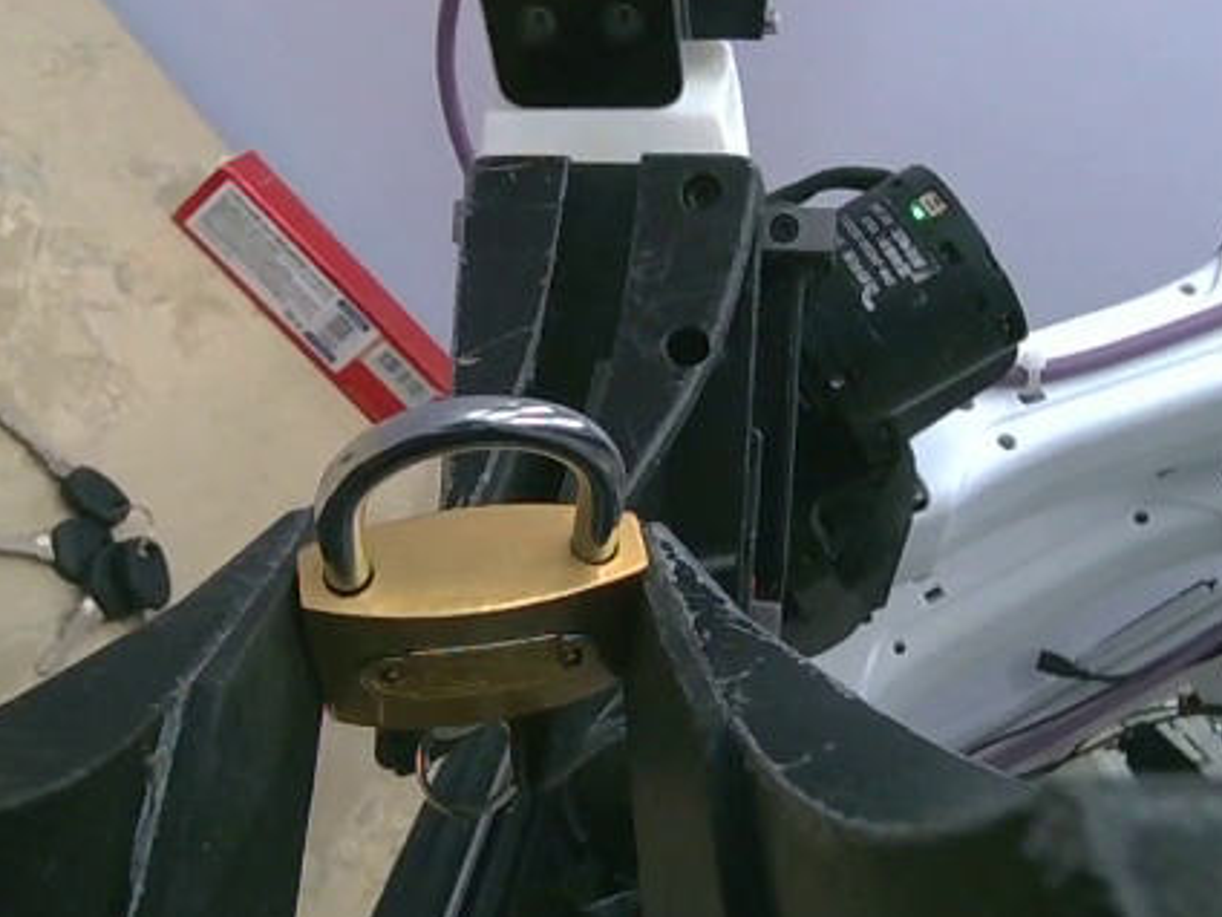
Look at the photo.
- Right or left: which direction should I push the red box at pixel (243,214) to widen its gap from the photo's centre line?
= left
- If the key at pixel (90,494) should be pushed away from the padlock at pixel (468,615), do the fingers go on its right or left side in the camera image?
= right
